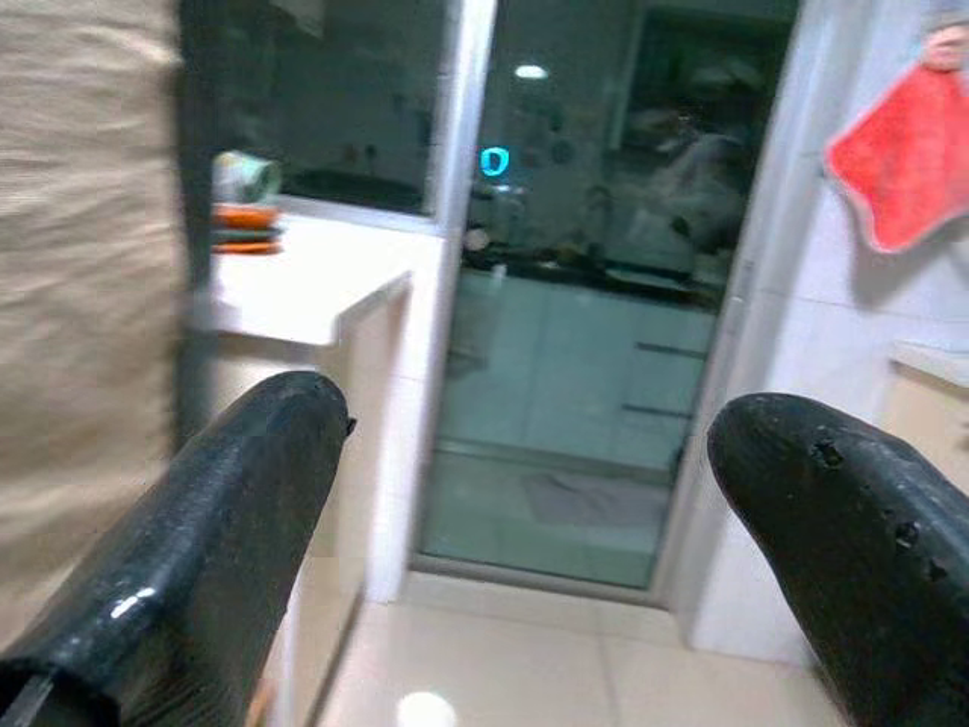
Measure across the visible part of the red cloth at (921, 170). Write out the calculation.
True size ≈ 21.1 cm
Endpoints: (878, 103), (952, 217)
Apparent size = √((952 − 878)² + (217 − 103)²) = 136 px
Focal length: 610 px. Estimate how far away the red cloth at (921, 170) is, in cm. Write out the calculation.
Distance from the camera = focal length × true size / apparent size = 610 × 21.1 / 136 = 94.6 cm
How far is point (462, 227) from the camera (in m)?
1.199
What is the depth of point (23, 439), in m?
0.323
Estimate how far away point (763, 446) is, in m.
0.087
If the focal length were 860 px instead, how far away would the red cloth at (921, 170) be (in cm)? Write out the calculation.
Distance from the camera = focal length × true size / apparent size = 860 × 21.1 / 136 = 133.4 cm
